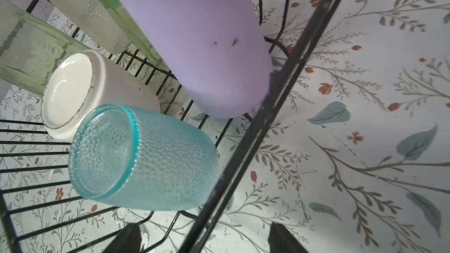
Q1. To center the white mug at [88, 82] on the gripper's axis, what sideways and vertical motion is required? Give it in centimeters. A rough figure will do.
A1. Move the gripper 10 centimeters to the left and 4 centimeters up.

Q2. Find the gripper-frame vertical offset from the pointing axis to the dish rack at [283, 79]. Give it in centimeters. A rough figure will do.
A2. Move the gripper 7 centimeters up.

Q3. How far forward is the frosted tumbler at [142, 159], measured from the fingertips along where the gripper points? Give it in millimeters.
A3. The frosted tumbler at [142, 159]: 25 millimeters.

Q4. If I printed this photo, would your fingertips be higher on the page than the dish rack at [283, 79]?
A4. No.

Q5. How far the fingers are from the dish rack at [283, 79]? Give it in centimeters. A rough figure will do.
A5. The gap is 8 centimeters.

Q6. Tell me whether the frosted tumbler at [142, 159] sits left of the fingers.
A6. yes

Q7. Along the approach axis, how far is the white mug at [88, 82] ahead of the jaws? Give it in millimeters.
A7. It's 98 millimeters.

